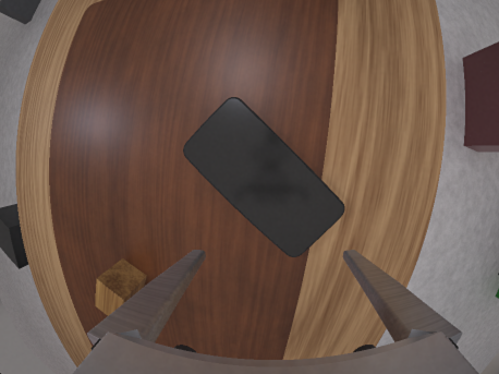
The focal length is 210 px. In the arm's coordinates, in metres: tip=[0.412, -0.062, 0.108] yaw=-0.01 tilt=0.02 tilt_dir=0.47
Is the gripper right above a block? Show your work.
Block: pixel (118, 286)
Going straight down, the gripper lands at: (272, 217)
Gap right in the picture: about -0.163 m
Gap up in the picture: about -0.078 m
Picture right, in the arm's axes = (cos(yaw), sin(yaw)) = (cos(-0.01), sin(-0.01)) = (1.000, -0.010)
Picture up, in the arm's axes = (-sin(yaw), cos(yaw)) = (0.010, 1.000)
Move = gap right * picture right + gap up * picture up = -0.163 * (1.000, -0.010) + (-0.078) * (0.010, 1.000) = (-0.164, -0.076) m
Target = tip + move = (0.412, -0.062) + (-0.164, -0.076) = (0.248, -0.138) m
Distance to move = sqrt((-0.164)^2 + (-0.076)^2) = 0.181 m
Lined up (within 0.02 m)? 0.181 >= 0.02, so no
